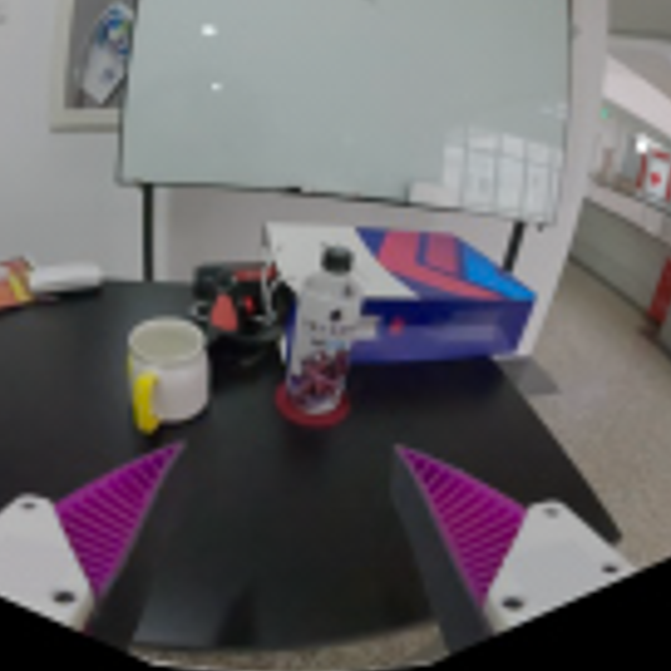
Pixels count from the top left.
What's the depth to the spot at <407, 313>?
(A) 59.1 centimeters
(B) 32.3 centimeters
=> A
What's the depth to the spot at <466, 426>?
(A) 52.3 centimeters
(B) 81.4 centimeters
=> A
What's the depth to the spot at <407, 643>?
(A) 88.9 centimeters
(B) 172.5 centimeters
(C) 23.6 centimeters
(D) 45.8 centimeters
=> A
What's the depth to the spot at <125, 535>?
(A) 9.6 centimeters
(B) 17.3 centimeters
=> A
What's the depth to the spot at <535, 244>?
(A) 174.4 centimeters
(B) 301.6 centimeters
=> A
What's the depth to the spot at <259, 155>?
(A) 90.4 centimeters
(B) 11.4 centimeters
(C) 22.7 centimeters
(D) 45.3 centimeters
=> A
